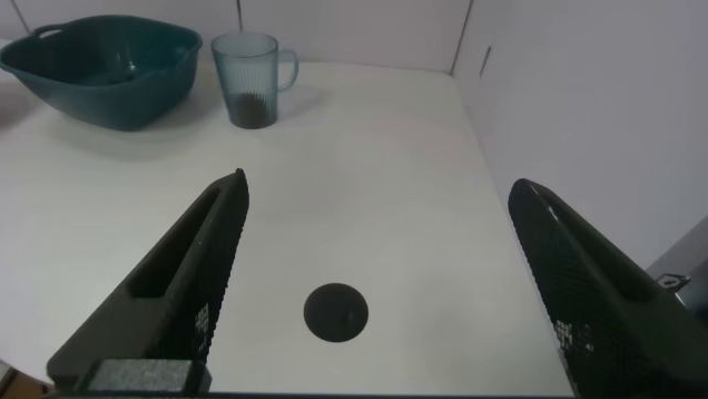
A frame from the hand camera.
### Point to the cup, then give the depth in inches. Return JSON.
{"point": [253, 78], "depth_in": 18.1}

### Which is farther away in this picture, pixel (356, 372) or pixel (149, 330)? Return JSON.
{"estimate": "pixel (356, 372)"}

